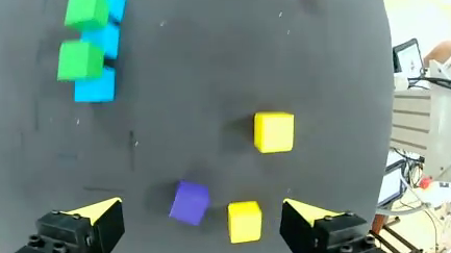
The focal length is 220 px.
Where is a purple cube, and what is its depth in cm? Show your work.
Pixel: (191, 201)
Edge pixels: (175, 198), (208, 208)
Size in the image = sqrt((208 - 175)^2 + (208 - 198)^2) = 34 px
True size ≈ 3.2 cm
Distance from the camera = focal length * true size / size in the image = 220 * 3.2 / 34 = 20.7 cm
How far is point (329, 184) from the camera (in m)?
0.222
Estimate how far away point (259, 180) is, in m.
0.221
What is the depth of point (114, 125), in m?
0.216
